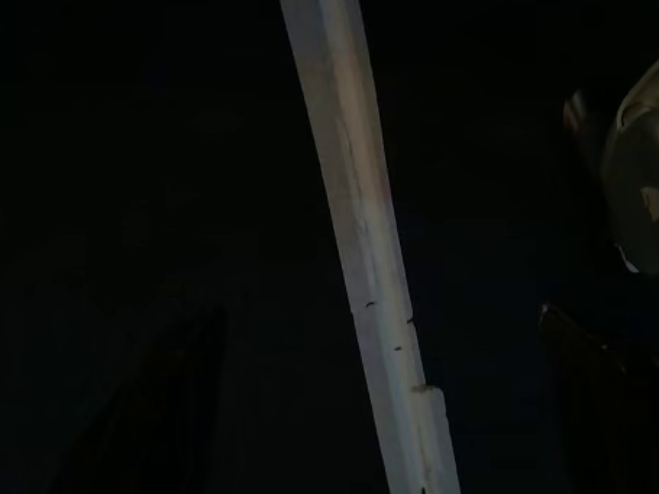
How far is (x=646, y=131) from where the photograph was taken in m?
0.223

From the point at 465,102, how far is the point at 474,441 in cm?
31.5

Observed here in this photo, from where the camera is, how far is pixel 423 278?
20.69 inches

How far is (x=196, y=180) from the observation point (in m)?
0.537

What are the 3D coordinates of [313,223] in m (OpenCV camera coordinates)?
(-0.014, -0.020, 0.528)

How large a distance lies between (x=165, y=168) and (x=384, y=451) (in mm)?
339

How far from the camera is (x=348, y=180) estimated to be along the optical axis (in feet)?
1.695

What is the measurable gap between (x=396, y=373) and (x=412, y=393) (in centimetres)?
2.6

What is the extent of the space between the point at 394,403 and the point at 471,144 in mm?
251

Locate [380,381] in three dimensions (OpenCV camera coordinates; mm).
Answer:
(48, 128, 555)

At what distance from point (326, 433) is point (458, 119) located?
0.321 m

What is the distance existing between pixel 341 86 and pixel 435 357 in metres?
0.257

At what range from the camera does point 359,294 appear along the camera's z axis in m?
0.539

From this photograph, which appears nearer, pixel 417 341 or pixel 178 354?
pixel 178 354

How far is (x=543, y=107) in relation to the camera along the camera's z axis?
48.0 centimetres

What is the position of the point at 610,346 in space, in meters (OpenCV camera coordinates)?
(0.042, 0.015, 0.086)

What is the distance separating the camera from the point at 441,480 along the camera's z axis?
22.46 inches

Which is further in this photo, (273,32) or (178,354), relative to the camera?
(273,32)

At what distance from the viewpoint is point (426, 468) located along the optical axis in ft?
1.863

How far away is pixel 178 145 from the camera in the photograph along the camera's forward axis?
53.4 centimetres

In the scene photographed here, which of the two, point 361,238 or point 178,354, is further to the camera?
point 361,238
